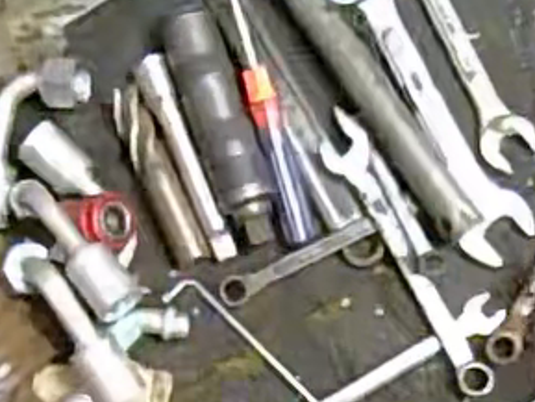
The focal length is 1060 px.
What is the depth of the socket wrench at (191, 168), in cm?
58.3
